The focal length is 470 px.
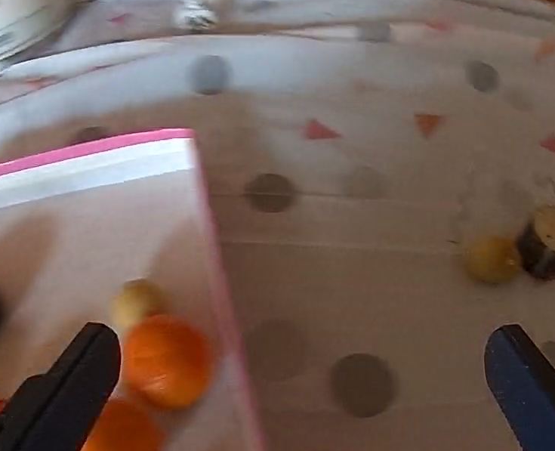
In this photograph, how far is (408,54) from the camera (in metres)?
0.334

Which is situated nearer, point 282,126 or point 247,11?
point 282,126

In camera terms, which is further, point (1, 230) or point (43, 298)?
point (1, 230)

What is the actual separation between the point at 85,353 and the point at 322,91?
0.888ft

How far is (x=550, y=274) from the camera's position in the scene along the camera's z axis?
0.225 m

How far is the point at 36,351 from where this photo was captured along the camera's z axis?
0.196 m

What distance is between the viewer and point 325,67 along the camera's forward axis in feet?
1.070

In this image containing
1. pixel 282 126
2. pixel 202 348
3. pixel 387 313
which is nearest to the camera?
pixel 202 348

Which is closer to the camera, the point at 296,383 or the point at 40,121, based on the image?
the point at 296,383

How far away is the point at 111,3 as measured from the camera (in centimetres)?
41.8

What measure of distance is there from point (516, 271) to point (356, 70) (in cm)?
19.2

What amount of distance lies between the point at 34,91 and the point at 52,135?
0.044 m

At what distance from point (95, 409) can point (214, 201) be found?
171mm

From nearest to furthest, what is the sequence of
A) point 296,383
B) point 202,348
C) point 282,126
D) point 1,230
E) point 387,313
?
point 202,348 < point 296,383 < point 387,313 < point 1,230 < point 282,126

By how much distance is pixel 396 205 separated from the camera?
258mm

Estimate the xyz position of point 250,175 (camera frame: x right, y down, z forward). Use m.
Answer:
(-0.016, -0.029, 0.268)

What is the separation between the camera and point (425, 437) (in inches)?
6.97

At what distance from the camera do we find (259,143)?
286 millimetres

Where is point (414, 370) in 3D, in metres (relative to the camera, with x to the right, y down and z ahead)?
(0.061, 0.066, 0.197)

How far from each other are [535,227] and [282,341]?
0.145 meters

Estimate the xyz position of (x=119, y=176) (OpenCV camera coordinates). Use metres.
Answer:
(-0.092, -0.027, 0.258)

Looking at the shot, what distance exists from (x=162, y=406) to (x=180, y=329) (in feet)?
0.103

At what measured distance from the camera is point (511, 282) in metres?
0.227
